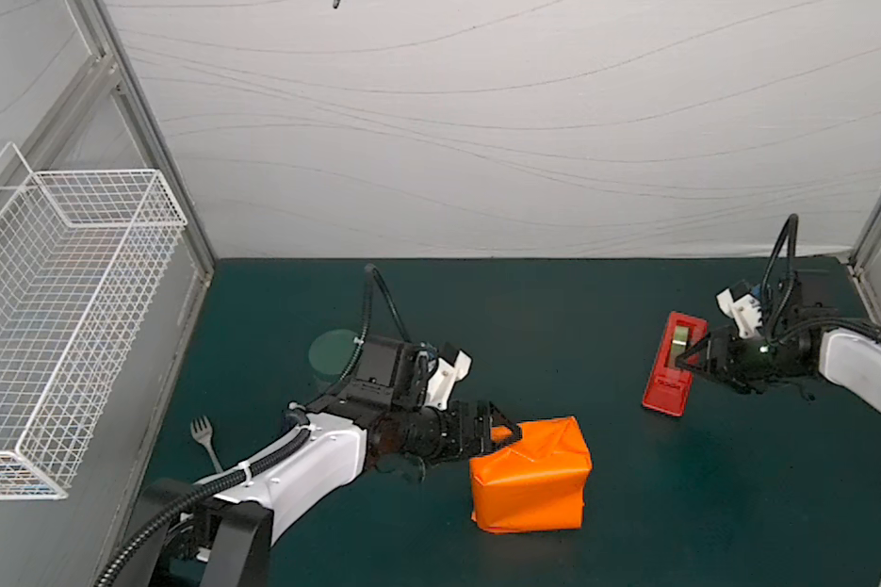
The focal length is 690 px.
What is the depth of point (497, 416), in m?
0.82
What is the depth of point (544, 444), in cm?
84.6
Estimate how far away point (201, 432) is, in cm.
100.1
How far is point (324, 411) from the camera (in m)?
0.67
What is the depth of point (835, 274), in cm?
125.7
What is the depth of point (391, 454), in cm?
71.0
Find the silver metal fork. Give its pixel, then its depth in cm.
(202, 430), 99.9 cm
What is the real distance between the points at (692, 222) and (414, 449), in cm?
70.9
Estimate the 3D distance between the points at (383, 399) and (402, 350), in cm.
5.9
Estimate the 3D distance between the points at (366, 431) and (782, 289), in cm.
53.9
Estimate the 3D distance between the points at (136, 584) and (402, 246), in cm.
86.2
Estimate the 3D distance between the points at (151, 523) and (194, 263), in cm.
89.7
